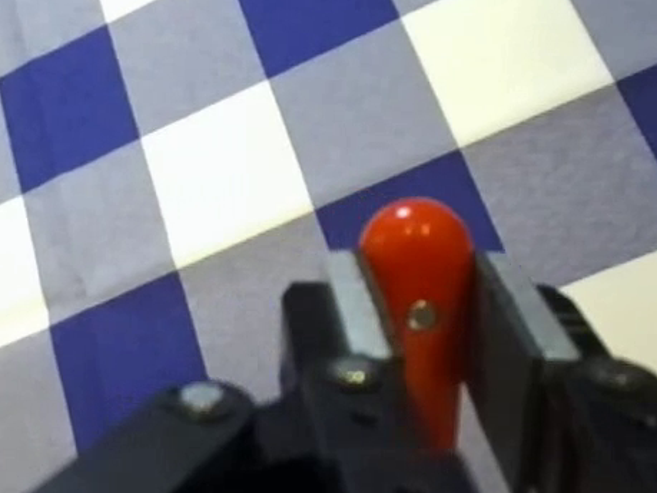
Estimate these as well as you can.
Could you figure out which of the spot at column 368, row 274 and the spot at column 289, row 208 is farther away?
A. the spot at column 368, row 274
B. the spot at column 289, row 208
B
Tell me the distance between the camera and the spot at column 438, row 367.
A. 175 millimetres
B. 298 millimetres
A
depth check: the spot at column 55, row 343 beyond the spot at column 328, row 307?
A. Yes
B. No
A
How far away does the spot at column 268, row 30 sit from the point where this was shot?
A. 170 millimetres
B. 541 millimetres
C. 304 millimetres
C
Tell me if the spot at column 422, row 346 is beyond 86 millimetres from the camera.
A. Yes
B. No
A
